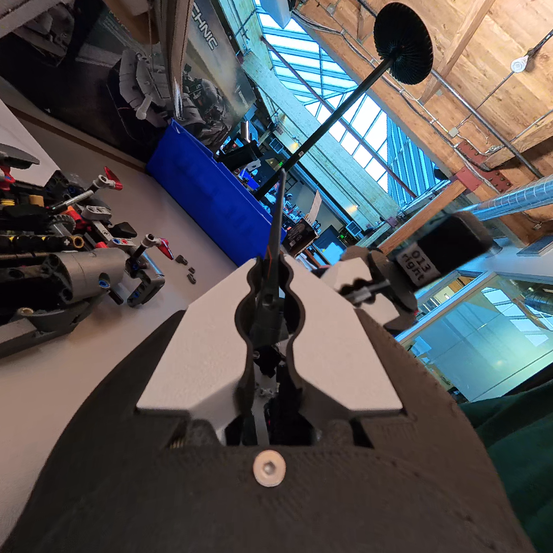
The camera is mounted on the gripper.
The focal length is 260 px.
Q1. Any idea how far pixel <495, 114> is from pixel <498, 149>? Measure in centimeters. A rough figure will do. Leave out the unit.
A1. 42

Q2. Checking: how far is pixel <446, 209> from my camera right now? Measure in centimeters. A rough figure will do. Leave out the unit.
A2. 491

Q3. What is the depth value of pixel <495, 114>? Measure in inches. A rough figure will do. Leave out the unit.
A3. 134

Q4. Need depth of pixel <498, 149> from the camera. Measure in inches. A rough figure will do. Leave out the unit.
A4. 140

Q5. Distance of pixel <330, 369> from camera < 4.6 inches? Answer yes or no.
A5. Yes.

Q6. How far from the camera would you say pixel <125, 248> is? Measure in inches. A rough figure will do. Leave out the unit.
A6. 8

